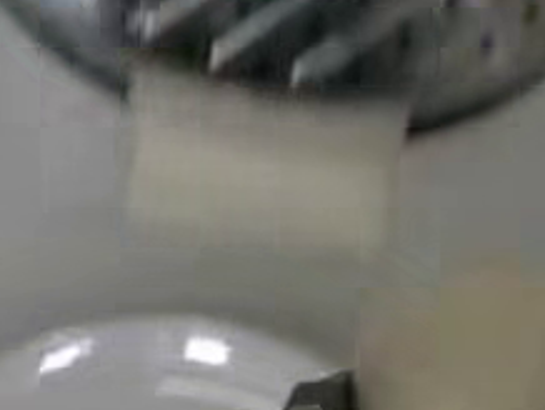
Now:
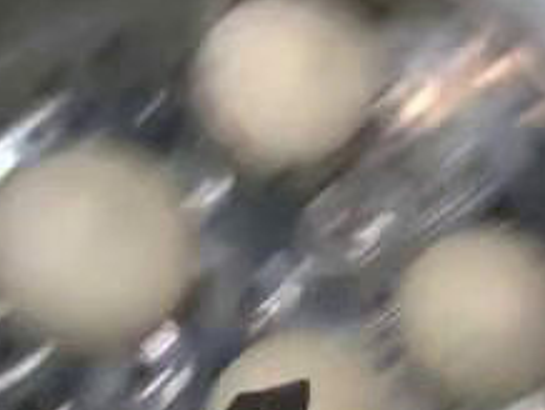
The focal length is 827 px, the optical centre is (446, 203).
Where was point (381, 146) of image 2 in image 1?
out of view
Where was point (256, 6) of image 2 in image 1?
out of view
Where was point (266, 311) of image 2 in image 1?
out of view
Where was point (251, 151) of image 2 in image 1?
out of view
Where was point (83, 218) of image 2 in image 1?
out of view
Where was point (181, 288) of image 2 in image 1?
out of view
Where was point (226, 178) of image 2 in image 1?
out of view
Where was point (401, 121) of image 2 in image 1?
out of view
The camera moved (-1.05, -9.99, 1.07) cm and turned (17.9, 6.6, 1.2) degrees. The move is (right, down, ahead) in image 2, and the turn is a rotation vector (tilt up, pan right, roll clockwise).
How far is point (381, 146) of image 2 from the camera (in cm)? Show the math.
Match in image 1: out of view, so can't triangulate
Depth ≈ 38.2 cm
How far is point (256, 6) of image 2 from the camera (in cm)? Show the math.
Match in image 1: out of view, so can't triangulate
Depth ≈ 35.1 cm
